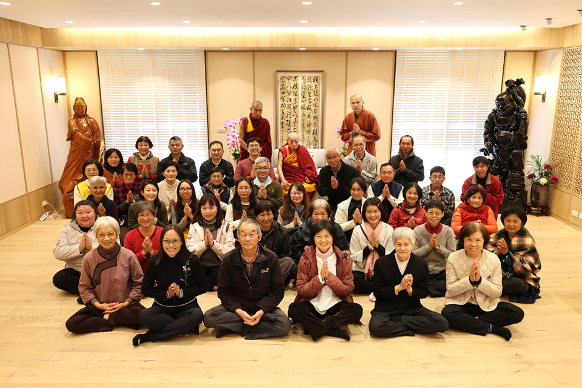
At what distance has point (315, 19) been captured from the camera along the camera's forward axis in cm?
634

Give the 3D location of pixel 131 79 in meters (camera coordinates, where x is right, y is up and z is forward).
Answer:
(-2.84, 2.05, 8.38)

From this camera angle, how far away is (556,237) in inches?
255

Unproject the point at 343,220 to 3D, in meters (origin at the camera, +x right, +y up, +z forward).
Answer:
(0.59, -0.30, 5.28)

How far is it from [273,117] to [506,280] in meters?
5.02

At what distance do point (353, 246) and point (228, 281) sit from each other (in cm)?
146

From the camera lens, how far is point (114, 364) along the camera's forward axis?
11.4 feet

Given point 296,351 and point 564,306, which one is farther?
point 564,306

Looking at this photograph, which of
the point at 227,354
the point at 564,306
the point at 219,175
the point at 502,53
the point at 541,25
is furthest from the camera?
the point at 502,53

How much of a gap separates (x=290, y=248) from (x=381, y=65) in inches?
181

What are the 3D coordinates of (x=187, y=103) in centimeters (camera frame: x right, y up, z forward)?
(-187, 164, 849)

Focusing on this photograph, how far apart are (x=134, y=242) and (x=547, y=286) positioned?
4223 millimetres

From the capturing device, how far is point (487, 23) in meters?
6.63

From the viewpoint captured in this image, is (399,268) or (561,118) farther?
(561,118)

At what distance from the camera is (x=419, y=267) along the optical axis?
3789 mm

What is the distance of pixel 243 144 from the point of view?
7227 millimetres

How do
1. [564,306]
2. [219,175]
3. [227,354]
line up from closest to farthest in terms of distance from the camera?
1. [227,354]
2. [564,306]
3. [219,175]

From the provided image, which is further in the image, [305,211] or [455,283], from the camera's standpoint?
[305,211]

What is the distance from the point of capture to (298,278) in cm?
393

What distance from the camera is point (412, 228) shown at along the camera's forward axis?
4.92 metres

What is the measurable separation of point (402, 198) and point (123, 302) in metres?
3.41

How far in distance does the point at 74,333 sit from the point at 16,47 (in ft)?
15.8

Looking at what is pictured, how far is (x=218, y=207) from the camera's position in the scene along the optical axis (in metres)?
4.77
